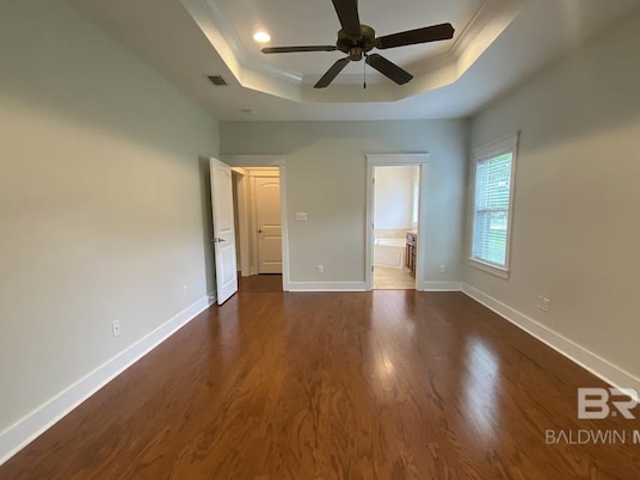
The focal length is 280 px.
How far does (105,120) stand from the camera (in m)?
2.22

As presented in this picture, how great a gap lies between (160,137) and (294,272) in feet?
8.41

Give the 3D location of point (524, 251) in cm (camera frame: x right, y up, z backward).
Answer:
(220, -12, -291)

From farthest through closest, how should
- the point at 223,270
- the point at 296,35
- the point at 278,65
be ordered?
the point at 223,270, the point at 278,65, the point at 296,35

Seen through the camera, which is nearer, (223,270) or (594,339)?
(594,339)

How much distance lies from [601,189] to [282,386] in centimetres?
281

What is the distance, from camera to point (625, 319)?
188 cm

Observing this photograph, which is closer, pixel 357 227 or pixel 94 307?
pixel 94 307

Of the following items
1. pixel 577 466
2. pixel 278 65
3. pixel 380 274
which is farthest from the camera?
pixel 380 274

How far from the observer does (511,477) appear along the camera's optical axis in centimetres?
130

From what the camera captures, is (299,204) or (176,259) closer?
(176,259)

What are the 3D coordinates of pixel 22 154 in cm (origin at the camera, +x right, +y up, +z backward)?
(-162, 47, -165)

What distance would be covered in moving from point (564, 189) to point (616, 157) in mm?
498

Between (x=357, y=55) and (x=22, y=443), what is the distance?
312 centimetres

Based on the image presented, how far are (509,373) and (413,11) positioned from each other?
2.99 m

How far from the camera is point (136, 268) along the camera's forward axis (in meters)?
2.57

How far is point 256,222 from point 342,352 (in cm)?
405

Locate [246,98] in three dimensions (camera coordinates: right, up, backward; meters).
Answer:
(-0.86, 1.69, -3.44)

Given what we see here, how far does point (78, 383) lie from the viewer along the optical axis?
1.99m

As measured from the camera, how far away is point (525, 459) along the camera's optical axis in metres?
1.39

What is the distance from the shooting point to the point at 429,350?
253 cm

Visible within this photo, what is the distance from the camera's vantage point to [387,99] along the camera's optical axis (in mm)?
3531

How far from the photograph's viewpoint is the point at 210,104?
3660 millimetres
